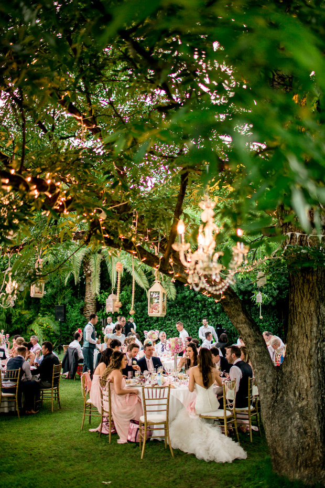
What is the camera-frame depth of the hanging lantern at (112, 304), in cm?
689.8
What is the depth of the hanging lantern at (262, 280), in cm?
810.9
